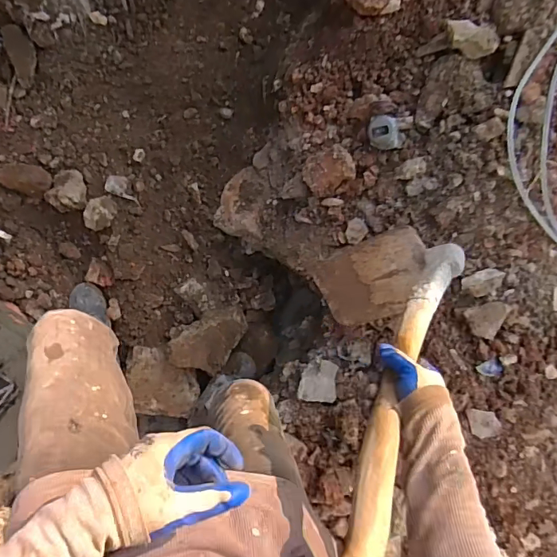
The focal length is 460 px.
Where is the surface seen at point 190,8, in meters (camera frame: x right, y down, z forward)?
(-0.210, -0.634, 1.133)

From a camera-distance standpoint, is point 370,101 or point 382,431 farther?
point 370,101

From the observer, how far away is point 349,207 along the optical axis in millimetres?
1028

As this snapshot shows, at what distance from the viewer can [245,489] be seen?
38.2cm

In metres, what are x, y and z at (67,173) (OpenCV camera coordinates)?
(-0.507, -0.250, 1.096)

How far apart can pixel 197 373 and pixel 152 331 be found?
0.17 m

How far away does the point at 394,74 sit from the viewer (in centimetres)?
95.3

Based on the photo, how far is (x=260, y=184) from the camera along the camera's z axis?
1.10 m

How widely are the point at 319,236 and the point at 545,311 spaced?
0.47m

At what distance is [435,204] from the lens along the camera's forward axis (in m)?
0.93

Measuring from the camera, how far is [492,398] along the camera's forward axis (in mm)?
892

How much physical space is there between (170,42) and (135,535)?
1099mm

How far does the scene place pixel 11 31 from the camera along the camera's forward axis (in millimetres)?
997

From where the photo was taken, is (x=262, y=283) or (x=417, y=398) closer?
(x=417, y=398)

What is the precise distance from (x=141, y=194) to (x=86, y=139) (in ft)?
0.58

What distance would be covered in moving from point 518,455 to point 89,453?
30.34 inches

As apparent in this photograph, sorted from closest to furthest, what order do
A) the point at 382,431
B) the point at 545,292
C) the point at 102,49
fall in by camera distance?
the point at 382,431 → the point at 545,292 → the point at 102,49

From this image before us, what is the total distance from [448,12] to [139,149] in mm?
715

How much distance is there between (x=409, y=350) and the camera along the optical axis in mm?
636

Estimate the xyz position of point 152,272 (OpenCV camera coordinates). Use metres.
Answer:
(-0.322, -0.015, 1.164)

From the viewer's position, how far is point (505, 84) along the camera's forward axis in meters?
0.90

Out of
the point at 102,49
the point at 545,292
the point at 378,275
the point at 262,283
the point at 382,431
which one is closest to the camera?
the point at 382,431

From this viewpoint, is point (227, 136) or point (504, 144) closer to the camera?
point (504, 144)
